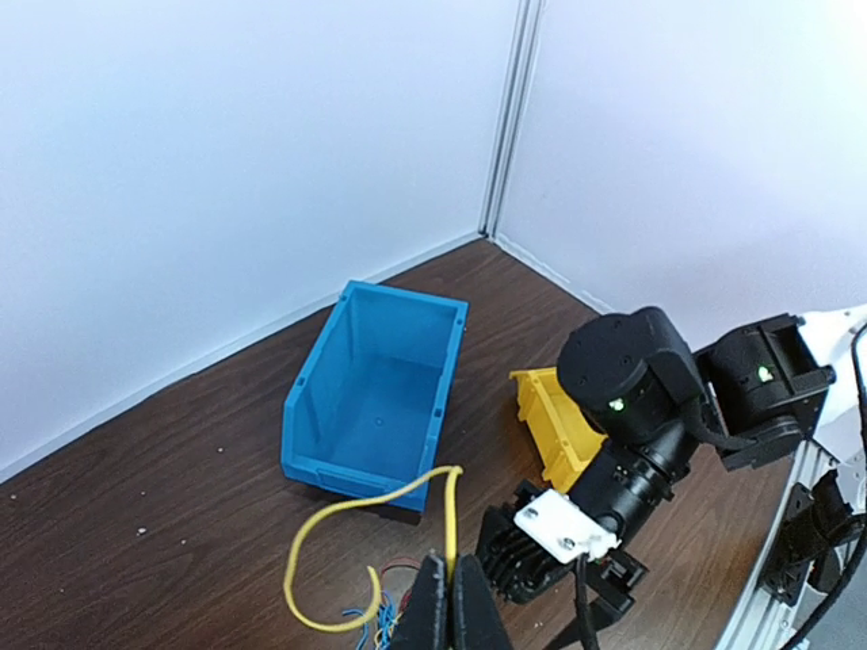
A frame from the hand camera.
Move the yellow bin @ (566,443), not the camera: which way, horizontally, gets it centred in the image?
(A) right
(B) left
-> (B) left
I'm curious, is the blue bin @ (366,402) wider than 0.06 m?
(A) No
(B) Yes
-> (B) Yes
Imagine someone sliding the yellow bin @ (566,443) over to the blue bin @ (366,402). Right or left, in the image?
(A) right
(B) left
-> (B) left
